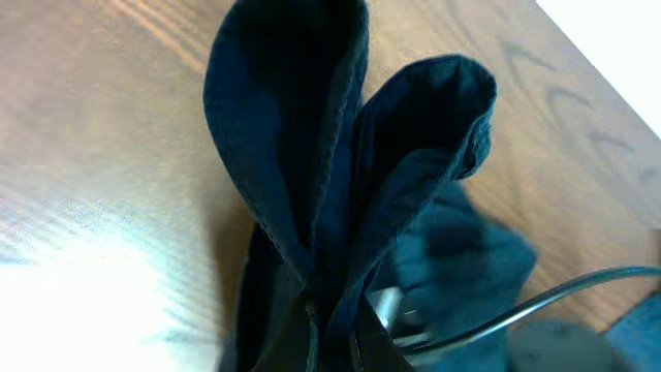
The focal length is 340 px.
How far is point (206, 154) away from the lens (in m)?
0.273

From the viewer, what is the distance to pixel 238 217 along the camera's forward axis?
0.282m

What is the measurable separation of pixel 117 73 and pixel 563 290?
546mm

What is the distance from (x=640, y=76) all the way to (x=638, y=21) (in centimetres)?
9.9

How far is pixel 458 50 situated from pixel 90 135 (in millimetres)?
372

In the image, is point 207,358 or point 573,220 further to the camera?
point 573,220

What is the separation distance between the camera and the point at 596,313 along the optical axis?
0.470 m

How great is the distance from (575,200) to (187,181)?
1.614ft

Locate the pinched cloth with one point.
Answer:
[341,177]

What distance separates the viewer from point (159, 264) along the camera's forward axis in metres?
0.257

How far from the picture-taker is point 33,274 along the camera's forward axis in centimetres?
22.7

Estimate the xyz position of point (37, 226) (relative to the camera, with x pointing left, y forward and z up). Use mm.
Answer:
(203, 228, -28)

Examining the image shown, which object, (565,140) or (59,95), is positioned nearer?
(59,95)

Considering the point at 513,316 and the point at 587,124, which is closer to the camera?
the point at 513,316

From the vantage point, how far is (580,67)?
0.476 meters

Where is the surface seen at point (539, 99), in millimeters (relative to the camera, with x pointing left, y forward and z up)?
(-272, 438, 114)

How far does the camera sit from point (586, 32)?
45.2 centimetres

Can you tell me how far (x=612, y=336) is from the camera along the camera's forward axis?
0.476 metres
